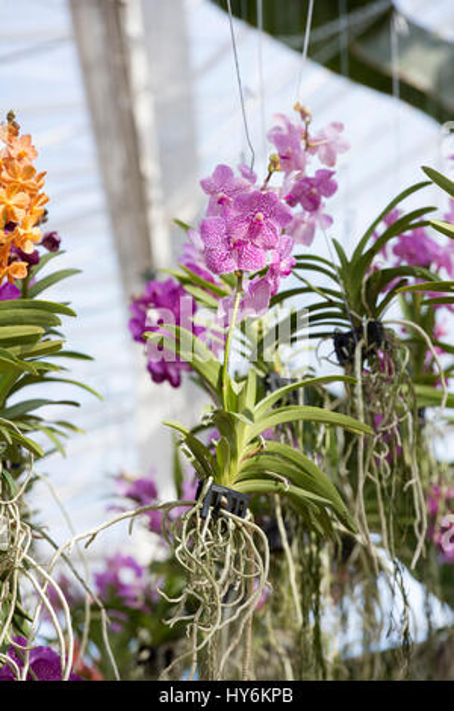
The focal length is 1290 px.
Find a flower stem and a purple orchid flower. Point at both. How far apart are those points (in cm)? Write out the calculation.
Flower stem: at (230, 338), depth ≈ 149.3 cm
Purple orchid flower: at (223, 189), depth ≈ 152.1 cm
Offset across the image ≈ 17.6 cm
Depth offset = 152.1 - 149.3 = 2.8 cm
Distance = sqrt(offset across the image^2 + depth offset^2) = sqrt(17.6^2 + 2.8^2) = 17.8 cm
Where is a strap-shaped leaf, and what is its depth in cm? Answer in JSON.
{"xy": [307, 418], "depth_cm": 152.7}
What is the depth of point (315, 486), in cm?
152.5
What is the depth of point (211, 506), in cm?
147.4
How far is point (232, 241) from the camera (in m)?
1.499
